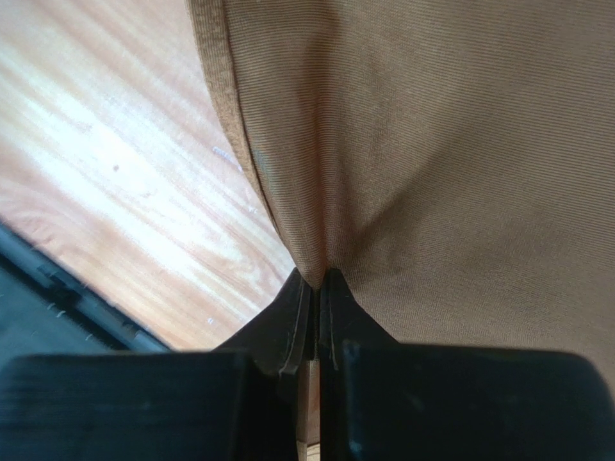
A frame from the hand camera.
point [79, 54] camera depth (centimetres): 14.1
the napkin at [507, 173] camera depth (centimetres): 11.0
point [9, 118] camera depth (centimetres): 17.0
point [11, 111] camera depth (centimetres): 16.8
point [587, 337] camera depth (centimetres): 12.7
